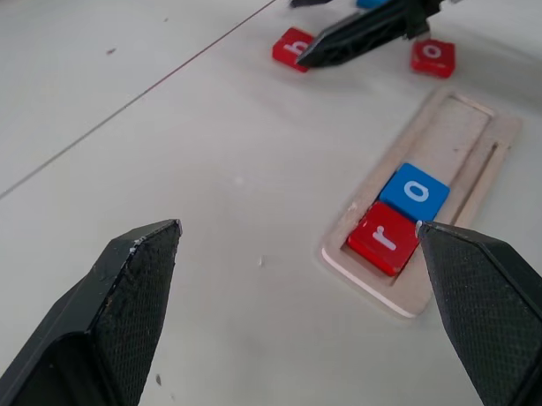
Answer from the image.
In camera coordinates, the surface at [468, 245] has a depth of 8 cm.
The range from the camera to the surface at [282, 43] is 25 cm.
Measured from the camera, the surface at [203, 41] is 25 cm away.
